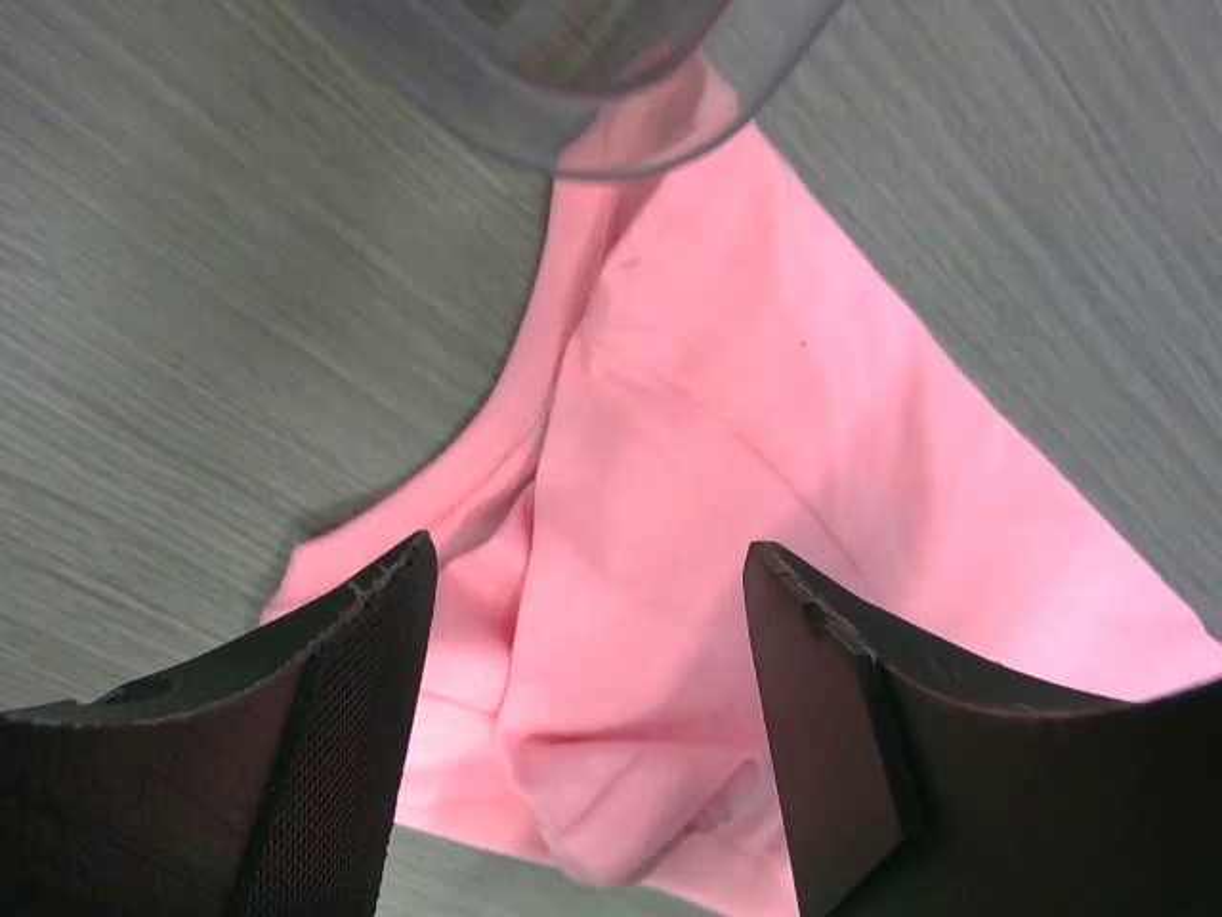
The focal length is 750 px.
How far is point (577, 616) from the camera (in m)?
0.225
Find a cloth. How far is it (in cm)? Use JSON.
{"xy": [718, 383], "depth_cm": 21.9}
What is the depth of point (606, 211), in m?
0.210
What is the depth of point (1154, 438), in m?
0.304
